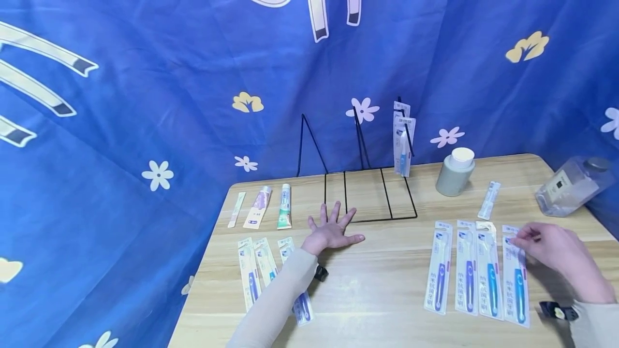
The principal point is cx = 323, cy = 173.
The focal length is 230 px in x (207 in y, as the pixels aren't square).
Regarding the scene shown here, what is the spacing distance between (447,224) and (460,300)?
193 mm

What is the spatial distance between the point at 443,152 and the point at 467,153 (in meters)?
0.159

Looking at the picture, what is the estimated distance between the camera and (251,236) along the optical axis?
0.660m

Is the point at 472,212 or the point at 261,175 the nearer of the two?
the point at 472,212

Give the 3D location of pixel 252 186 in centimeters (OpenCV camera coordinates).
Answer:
(-25.4, 5.3, 81.2)

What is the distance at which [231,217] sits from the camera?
720mm

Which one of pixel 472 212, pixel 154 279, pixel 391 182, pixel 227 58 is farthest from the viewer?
pixel 391 182

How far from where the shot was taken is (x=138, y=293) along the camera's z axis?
1.643ft

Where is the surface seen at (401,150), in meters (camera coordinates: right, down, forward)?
(0.183, -0.059, 0.537)

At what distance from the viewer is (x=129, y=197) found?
47.9 cm

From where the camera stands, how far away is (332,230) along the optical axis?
0.569 metres

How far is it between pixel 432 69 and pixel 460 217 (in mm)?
413

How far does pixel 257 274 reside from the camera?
1.905 ft

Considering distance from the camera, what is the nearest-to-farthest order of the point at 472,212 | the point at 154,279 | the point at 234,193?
the point at 154,279 → the point at 472,212 → the point at 234,193

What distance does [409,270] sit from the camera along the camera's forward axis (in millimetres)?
527

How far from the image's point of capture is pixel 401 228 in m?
0.605

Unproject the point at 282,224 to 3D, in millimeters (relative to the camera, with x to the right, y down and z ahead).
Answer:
(-121, 165, 667)

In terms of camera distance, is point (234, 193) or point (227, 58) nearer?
point (227, 58)

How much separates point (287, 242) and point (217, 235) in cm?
22.2

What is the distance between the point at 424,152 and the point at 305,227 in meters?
0.443

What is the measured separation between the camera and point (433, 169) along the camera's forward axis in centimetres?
73.0

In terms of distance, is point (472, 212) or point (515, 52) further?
point (472, 212)

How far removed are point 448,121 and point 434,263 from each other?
15.71 inches
